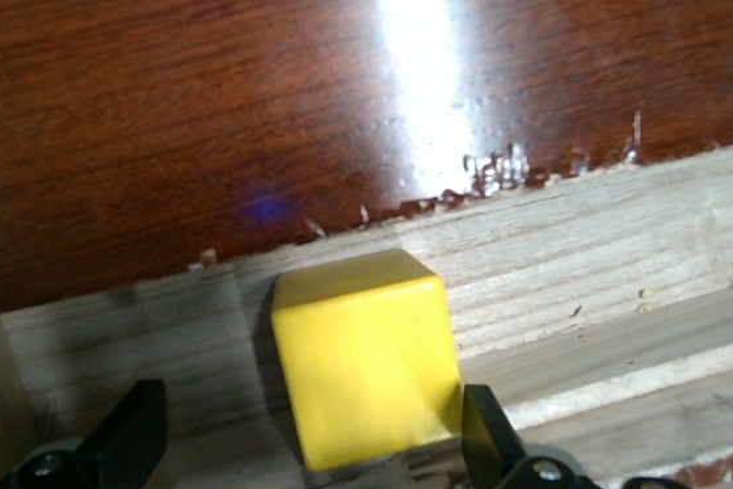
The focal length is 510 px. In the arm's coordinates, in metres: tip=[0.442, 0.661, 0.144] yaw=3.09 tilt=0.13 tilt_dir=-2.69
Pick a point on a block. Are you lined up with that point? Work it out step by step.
Block: at (362, 362)
Spot straight below the gripper: (318, 396)
Offset right in the image ~ 0.012 m
Offset up in the image ~ 0.018 m
Image right, in the arm's axes = (cos(yaw), sin(yaw)) = (cos(3.09), sin(3.09)) = (-0.999, 0.052)
Image up, in the arm's axes = (-sin(yaw), cos(yaw)) = (-0.052, -0.999)
Move = offset right * image right + offset up * image up = 0.012 * (-0.999, 0.052) + 0.018 * (-0.052, -0.999) = (-0.013, -0.017) m
Goal = tip + move = (0.442, 0.661) + (-0.013, -0.017) = (0.429, 0.644) m
Length of the move = sqrt((-0.013)**2 + (-0.017)**2) = 0.021 m
Lined up (within 0.02 m)? 0.021 >= 0.02, so no
